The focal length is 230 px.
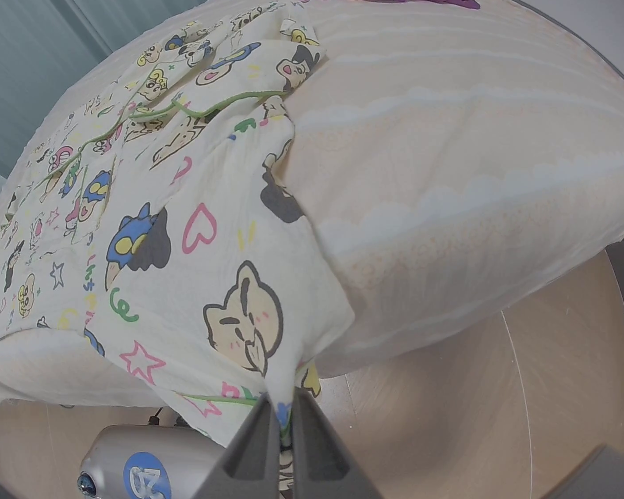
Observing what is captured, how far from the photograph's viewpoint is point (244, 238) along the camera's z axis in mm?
90

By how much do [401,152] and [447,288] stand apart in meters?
0.073

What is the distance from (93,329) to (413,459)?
62.3cm

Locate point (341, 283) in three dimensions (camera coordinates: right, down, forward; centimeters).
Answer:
(1.3, 1.4, 9.7)

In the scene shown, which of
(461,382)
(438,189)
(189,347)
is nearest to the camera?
(189,347)

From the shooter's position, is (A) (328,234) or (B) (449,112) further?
(B) (449,112)

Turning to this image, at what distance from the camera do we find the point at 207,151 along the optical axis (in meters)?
0.109

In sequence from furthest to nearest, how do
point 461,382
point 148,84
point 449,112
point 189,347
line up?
point 461,382
point 148,84
point 449,112
point 189,347

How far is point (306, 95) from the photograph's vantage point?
0.149 m

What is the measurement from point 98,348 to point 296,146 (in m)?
0.157

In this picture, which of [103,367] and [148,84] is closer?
[103,367]

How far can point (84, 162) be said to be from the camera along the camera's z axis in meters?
0.161

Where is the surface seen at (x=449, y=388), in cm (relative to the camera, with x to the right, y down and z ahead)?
(32.6, 30.4, 43.2)

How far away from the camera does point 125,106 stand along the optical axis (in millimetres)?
182

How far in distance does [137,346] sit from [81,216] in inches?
5.28

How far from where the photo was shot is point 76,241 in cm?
11.6

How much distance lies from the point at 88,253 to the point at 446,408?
0.650 m

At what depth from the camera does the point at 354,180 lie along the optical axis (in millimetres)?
110

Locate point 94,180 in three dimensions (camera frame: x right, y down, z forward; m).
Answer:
(-0.185, -0.067, 0.143)

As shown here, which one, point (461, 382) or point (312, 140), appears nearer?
point (312, 140)

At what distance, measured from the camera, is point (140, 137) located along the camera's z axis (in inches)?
5.70

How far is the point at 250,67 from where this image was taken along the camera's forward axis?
132 mm

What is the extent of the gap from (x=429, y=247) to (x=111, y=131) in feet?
0.993
